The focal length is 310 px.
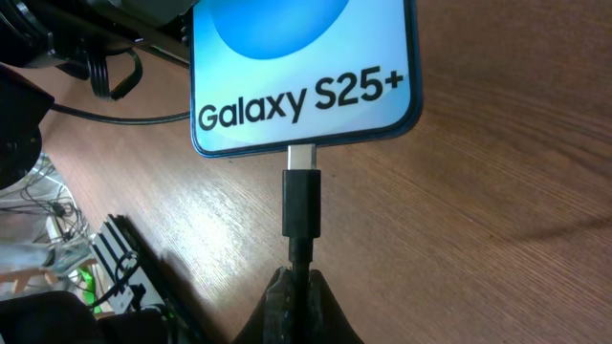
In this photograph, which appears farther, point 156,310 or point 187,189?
point 187,189

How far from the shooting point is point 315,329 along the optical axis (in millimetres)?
59

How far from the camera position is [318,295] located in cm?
7.2

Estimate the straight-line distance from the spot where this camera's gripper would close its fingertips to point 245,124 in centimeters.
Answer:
5.3

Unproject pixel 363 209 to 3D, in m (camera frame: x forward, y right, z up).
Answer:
(0.288, 0.056, -0.036)

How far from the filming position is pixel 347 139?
8.6 centimetres

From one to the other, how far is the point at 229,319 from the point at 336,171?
19.7 centimetres

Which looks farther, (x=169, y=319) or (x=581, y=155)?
(x=169, y=319)

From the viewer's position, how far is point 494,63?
0.261 meters

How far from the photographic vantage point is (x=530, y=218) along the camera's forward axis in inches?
8.91

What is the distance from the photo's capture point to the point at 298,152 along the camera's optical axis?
0.300 ft

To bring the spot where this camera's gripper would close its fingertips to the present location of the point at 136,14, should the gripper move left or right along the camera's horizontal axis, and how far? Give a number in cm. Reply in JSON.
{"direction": "left", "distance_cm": 5.8}

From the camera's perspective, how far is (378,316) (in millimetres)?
262

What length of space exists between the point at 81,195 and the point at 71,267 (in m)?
1.811

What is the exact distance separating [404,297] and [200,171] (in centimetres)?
28.2

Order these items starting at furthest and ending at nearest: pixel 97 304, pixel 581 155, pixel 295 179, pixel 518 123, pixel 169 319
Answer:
pixel 97 304, pixel 169 319, pixel 518 123, pixel 581 155, pixel 295 179

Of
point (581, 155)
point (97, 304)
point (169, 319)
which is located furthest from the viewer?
point (97, 304)

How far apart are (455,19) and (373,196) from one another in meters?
0.181

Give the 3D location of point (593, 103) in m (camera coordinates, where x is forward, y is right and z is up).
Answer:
(0.224, 0.211, 0.049)

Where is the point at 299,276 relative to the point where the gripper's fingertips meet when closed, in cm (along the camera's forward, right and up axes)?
(-0.8, -0.1, 0.5)

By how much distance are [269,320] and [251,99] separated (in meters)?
0.065

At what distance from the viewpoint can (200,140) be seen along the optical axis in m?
0.107

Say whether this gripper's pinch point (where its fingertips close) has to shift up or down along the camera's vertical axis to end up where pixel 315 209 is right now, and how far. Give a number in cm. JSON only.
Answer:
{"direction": "up", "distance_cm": 2.4}

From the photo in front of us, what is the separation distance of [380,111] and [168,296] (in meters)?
0.371

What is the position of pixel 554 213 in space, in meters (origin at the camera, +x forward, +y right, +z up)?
(0.220, 0.180, -0.031)

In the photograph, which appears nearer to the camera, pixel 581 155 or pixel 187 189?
pixel 581 155

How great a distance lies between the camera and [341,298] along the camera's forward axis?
28.0cm
